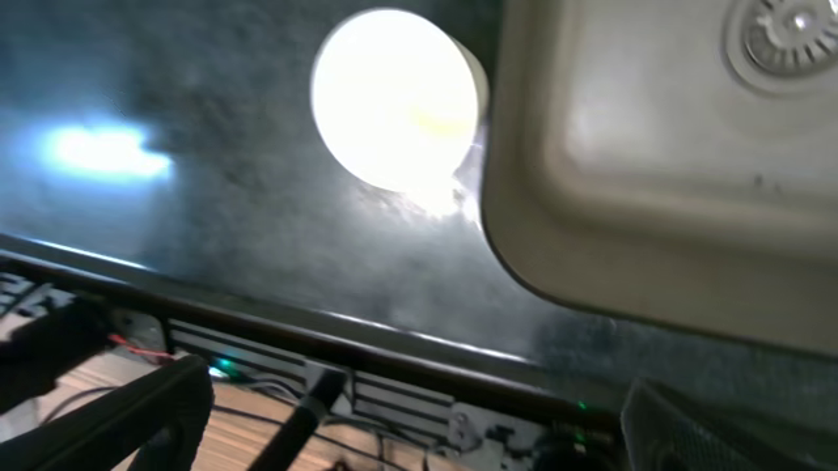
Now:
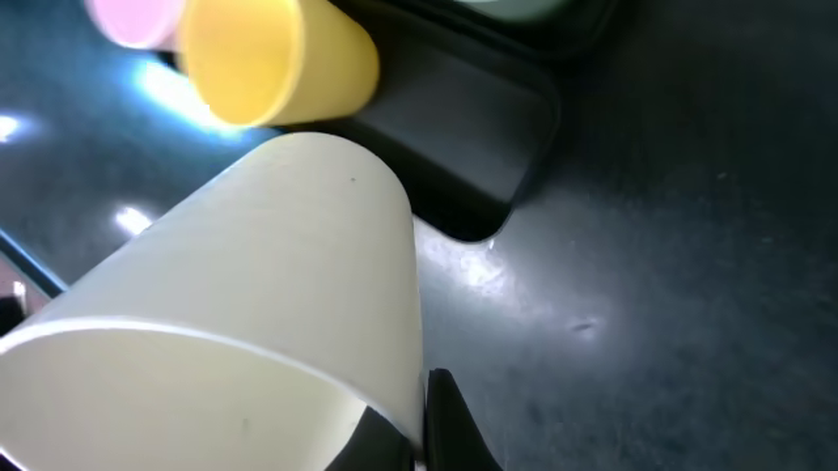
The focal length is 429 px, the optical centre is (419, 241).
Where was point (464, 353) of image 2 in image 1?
[179, 23]
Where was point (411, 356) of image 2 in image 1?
moved
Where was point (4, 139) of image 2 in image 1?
out of view
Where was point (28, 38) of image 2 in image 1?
out of view
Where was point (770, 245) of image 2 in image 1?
out of view
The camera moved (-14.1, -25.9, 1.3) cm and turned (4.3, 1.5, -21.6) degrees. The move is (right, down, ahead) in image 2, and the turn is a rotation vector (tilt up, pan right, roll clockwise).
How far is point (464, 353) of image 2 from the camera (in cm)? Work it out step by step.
In image 1: (179, 23)
Lens distortion: small
Without the rotation = (179, 23) rotated by (-4.3, -1.5, 21.6) degrees = (264, -13)
Shift in y = -13 − 353 = -366 px
Pixels from centre = -13 − 241 = -254 px
Depth = (focal length × move down − pixels from centre × move ahead) ÷ shift = (429 × (-25.9) − (-254) × 1.3) ÷ (-366) = (-11111.1 − (-330.2)) ÷ (-366) = -10780.9 ÷ (-366) = 29.5 cm
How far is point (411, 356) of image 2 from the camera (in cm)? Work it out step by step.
In image 1: it moved, so can't triangulate
Depth ≈ 8.5 cm
